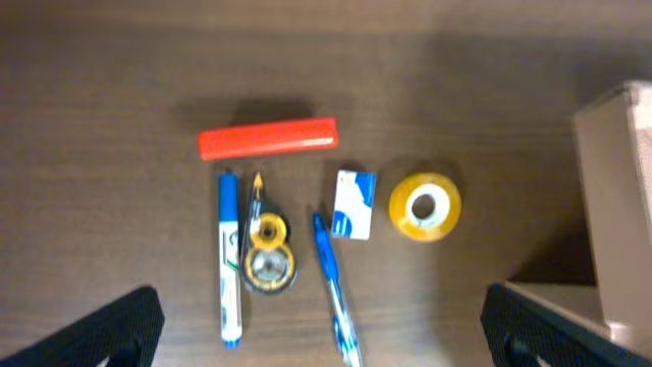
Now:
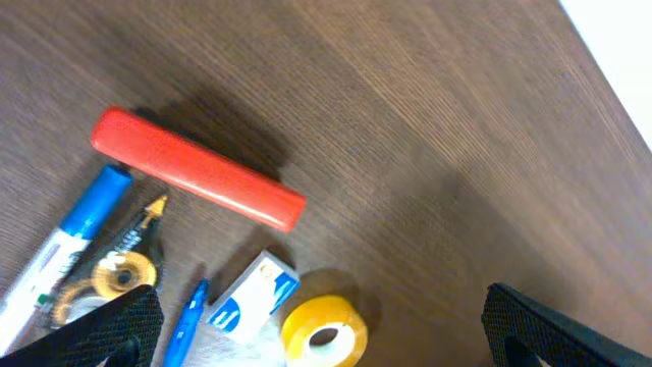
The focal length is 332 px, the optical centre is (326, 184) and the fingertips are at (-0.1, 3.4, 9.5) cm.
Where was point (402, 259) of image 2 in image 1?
[445, 118]
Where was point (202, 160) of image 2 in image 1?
[259, 130]
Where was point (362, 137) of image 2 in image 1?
[347, 62]
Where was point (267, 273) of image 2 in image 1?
[346, 180]
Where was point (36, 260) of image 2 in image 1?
[219, 247]
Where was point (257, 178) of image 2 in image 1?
[294, 122]
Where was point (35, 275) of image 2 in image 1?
[224, 254]
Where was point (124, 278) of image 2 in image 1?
[268, 232]
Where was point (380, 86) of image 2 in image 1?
[333, 25]
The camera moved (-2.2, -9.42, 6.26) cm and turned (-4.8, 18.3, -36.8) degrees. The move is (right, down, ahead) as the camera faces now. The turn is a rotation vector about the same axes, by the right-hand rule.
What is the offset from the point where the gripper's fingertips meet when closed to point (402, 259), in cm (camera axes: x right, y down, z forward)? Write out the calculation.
Same point in image 1: (445, 118)
Lens distortion: small
Without the rotation = (445, 118) rotated by (4.8, -18.3, 36.8) degrees = (364, 144)
Parallax in y = 144 - 259 = -115 px
Pixels from centre = 144 - 184 = -40 px
Depth = (focal length * move down - pixels from centre * move ahead) / parallax = (332 * (-9.42) - (-40) * 6.26) / (-115) = (-3127.44 - (-250.4)) / (-115) = -2877.04 / (-115) = 25.0 cm
Right of the camera = (x - centre x) * depth / focal length = (402 - 326) * 25.0 / 332 = 5.7 cm
Down from the camera = (y - centre y) * depth / focal length = (259 - 184) * 25.0 / 332 = 5.6 cm
From the fingertips = (right, down, depth) - fingertips = (5.7, 5.6, 25.0) - (-0.1, 3.4, 9.5) = (5.8, 2.2, 15.5) cm
Would closing now pinch that exact spot? no
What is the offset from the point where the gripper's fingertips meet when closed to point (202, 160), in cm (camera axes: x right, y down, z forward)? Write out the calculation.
Same point in image 1: (259, 130)
Lens distortion: small
Without the rotation = (259, 130) rotated by (4.8, -18.3, 36.8) degrees = (206, 26)
Parallax in y = 26 - 160 = -134 px
Pixels from centre = 26 - 184 = -158 px
Depth = (focal length * move down - pixels from centre * move ahead) / parallax = (332 * (-9.42) - (-158) * 6.26) / (-134) = (-3127.44 - (-989.08)) / (-134) = -2138.36 / (-134) = 16.0 cm
Right of the camera = (x - centre x) * depth / focal length = (202 - 326) * 16.0 / 332 = -6.0 cm
Down from the camera = (y - centre y) * depth / focal length = (160 - 184) * 16.0 / 332 = -1.2 cm
From the fingertips = (right, down, depth) - fingertips = (-6.0, -1.2, 16.0) - (-0.1, 3.4, 9.5) = (-5.9, -4.6, 6.5) cm
Would closing now pinch that exact spot? no
